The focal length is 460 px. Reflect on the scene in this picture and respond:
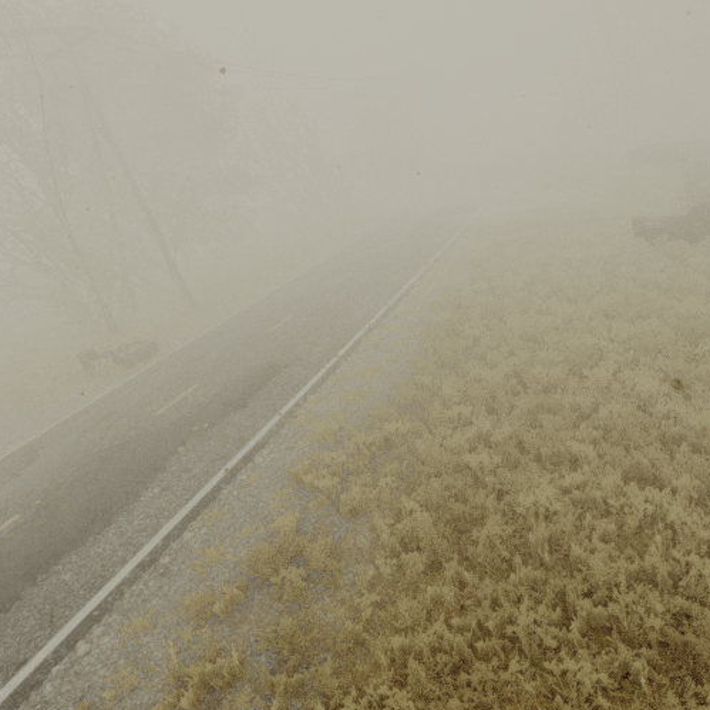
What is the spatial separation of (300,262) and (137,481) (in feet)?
62.0

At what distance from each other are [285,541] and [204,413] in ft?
17.0

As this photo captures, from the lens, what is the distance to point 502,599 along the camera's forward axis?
569 centimetres

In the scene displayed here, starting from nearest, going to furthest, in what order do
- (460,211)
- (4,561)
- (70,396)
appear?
(4,561), (70,396), (460,211)

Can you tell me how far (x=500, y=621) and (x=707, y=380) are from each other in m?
6.37

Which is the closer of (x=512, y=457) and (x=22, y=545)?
(x=512, y=457)

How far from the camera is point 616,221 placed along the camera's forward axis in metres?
18.6

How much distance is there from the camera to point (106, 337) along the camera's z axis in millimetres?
20113

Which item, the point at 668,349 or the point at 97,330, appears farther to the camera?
the point at 97,330

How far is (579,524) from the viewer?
257 inches

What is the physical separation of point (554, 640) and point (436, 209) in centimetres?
2951

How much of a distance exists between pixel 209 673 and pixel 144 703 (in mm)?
912

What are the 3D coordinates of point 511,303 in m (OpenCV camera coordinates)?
(4.83, -1.60, 13.68)

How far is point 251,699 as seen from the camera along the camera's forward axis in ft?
18.5

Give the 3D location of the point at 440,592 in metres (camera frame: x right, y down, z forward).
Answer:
(1.16, 3.17, 6.27)

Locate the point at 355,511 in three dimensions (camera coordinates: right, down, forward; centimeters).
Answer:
(2, 259, 780)

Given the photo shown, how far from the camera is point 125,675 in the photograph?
6316 millimetres

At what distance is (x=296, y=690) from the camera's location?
223 inches

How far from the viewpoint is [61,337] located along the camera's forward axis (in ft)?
73.7

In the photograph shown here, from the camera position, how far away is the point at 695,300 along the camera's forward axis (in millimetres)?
10800

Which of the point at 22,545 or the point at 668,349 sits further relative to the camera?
the point at 668,349

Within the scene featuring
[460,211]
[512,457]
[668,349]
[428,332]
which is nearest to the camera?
[512,457]

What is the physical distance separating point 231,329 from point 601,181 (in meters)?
25.0
